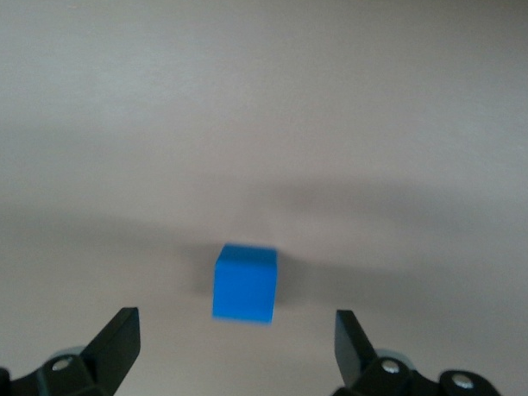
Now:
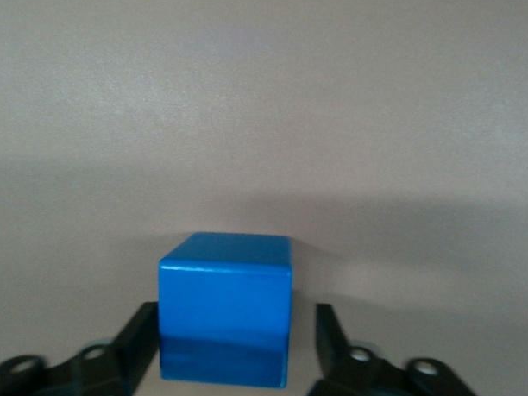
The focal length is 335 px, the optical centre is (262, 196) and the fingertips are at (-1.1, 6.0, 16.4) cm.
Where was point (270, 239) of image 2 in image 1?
[267, 250]
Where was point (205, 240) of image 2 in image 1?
[233, 248]
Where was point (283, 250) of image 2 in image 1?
[273, 256]
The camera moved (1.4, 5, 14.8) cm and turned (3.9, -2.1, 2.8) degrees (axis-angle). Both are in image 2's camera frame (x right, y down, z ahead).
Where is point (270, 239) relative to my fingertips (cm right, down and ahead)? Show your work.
Match in image 1: (267, 250)
Lens distortion: small
Without the rotation = (267, 250) rotated by (-3.9, 2.1, -2.8) degrees = (283, 273)
Disparity in y = 273 − 239 = 34 px
Pixels from centre = 273 − 196 = 77 px
Depth = (focal length × move down − pixels from centre × move ahead) / disparity = (335 × 5 − 77 × 14.8) / 34 = (1675 − 1139.6) / 34 = 535.4 / 34 = 15.7 cm
Right of the camera = (x − centre x) × depth / focal length = (270 − 262) × 15.7 / 335 = 0.4 cm
Down from the camera = (y − centre y) × depth / focal length = (239 − 196) × 15.7 / 335 = 2.0 cm
Offset = (right, down, depth) − fingertips = (0.4, 2.0, 15.7) − (-1.1, 6.0, 16.4) = (1.5, -4.0, -0.7) cm
Between the fingers? no
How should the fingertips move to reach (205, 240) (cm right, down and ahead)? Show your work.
Match in image 1: (233, 248)
Lens distortion: small
Without the rotation = (233, 248) rotated by (-3.9, 2.1, -2.8) degrees = (248, 273)
Disparity in x = 248 − 205 = 43 px
Pixels from centre = 248 − 262 = -14 px
Depth = (focal length × move right − pixels from centre × move ahead) / disparity = (335 × 1.4 − (-14) × 14.8) / 43 = (469 − (-207.2)) / 43 = 676.2 / 43 = 15.7 cm
Right of the camera = (x − centre x) × depth / focal length = (205 − 262) × 15.7 / 335 = -2.7 cm
Down from the camera = (y − centre y) × depth / focal length = (240 − 196) × 15.7 / 335 = 2.1 cm
Offset = (right, down, depth) − fingertips = (-2.7, 2.1, 15.7) − (-1.1, 6.0, 16.4) = (-1.6, -3.9, -0.7) cm
Between the fingers? no
